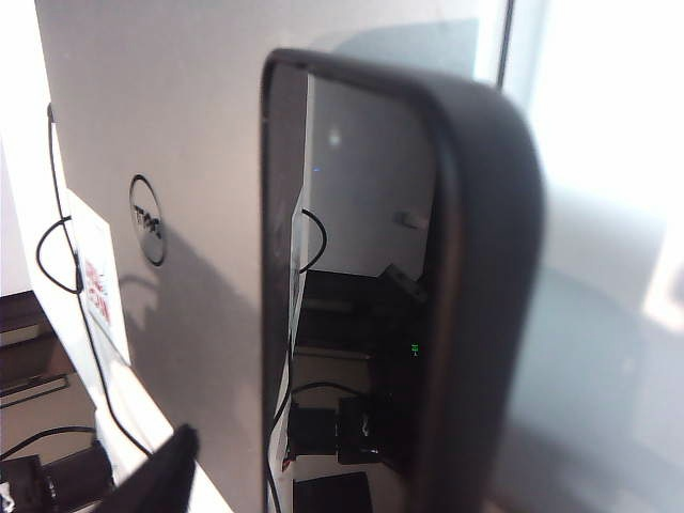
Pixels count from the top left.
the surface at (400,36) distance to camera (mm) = 87
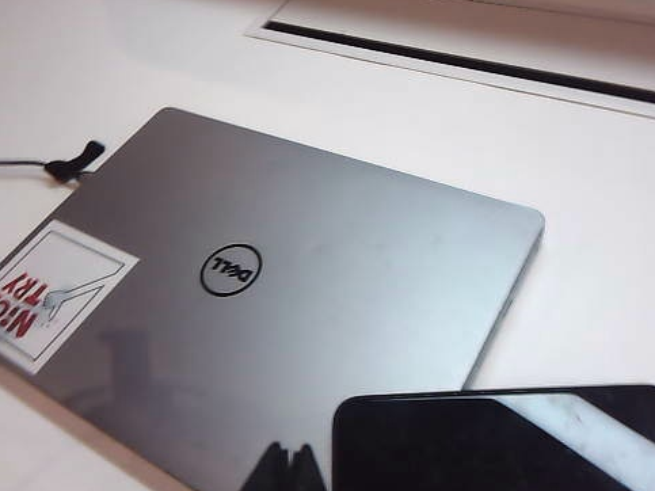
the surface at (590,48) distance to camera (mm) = 486
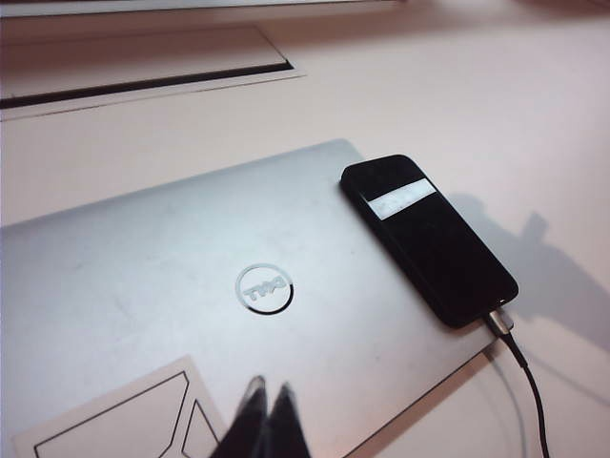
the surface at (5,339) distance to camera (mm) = 235
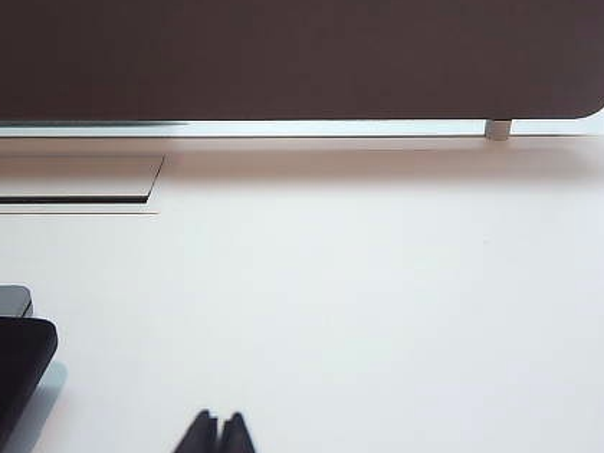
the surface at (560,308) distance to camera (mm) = 405
